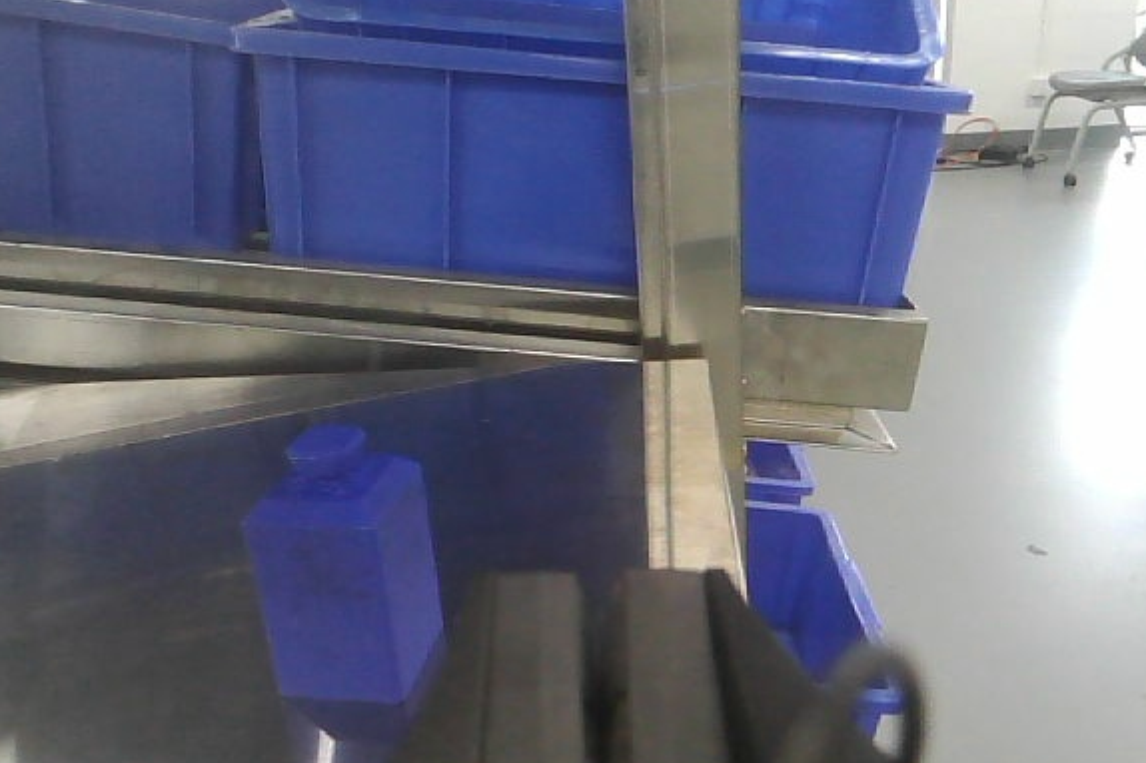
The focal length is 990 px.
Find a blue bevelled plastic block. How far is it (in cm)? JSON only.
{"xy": [342, 538], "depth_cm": 30.4}
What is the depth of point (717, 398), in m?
0.620
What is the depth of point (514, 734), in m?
0.085
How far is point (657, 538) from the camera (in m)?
0.418
